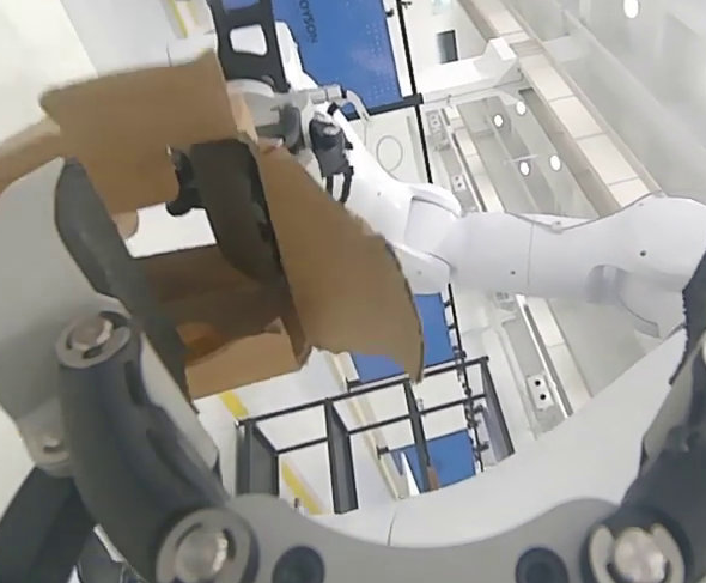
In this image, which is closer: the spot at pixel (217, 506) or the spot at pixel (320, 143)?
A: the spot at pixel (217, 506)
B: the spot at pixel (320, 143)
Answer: A
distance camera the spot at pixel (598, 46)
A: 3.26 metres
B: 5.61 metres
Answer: B
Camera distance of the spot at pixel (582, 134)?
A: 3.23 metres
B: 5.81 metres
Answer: B
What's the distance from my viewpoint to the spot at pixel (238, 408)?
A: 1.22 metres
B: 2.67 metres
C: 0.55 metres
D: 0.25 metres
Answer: B
